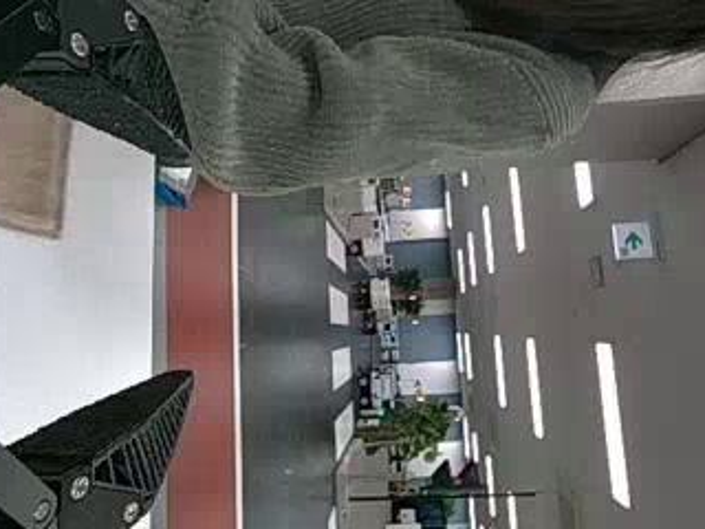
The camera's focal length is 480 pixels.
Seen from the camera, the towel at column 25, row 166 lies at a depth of 1.2 ft.
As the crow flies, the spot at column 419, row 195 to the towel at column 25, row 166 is 33.9 ft.
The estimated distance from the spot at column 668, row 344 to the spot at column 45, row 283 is 11.0 ft.
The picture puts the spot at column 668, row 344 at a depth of 9.4 ft.
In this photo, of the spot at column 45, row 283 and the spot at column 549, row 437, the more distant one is the spot at column 549, row 437.
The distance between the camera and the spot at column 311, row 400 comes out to 17.4 ft.
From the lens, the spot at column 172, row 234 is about 8.0 ft away.
